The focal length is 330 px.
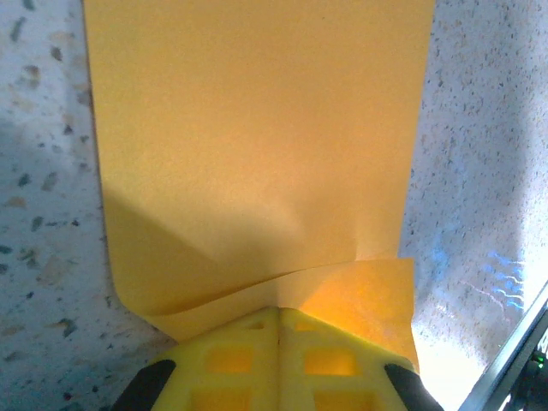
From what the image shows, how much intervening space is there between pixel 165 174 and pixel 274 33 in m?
0.04

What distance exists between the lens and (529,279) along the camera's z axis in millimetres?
305

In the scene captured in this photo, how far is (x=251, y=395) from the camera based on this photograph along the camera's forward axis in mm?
55

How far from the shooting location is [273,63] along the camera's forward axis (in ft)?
0.25

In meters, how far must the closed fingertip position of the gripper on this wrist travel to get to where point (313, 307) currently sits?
0.01

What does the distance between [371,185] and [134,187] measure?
0.08m

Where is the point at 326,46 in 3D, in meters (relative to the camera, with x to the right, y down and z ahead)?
(0.014, -0.041, 0.087)

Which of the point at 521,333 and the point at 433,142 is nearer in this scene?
the point at 433,142

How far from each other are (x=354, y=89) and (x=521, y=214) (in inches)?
8.60

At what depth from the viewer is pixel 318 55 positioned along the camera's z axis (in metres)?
0.09

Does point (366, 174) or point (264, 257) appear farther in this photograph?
point (366, 174)

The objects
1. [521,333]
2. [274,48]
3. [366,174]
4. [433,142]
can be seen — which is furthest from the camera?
[521,333]

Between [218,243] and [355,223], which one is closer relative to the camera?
[218,243]

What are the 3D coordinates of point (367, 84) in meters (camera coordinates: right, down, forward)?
(0.028, -0.036, 0.100)

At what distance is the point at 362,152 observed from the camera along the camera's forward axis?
0.10 metres

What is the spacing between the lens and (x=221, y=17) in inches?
2.61

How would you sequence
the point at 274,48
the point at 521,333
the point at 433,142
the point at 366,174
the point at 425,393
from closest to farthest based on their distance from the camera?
the point at 425,393, the point at 274,48, the point at 366,174, the point at 433,142, the point at 521,333

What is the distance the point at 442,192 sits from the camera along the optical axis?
0.15m

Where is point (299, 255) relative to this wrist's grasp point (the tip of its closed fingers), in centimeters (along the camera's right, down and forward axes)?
(0.6, -2.0, 0.3)

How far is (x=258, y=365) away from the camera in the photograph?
6.3cm

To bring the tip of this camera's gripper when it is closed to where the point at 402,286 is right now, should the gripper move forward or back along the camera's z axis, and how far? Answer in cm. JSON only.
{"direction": "forward", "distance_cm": 4.0}

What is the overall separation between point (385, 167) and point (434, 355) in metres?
0.13

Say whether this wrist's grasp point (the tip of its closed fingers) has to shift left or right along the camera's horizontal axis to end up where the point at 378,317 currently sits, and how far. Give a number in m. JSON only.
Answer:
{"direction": "right", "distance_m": 0.038}

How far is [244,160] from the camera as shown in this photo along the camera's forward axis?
78 millimetres

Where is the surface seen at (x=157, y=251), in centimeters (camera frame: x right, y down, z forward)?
(-2.4, 0.9, 6.8)
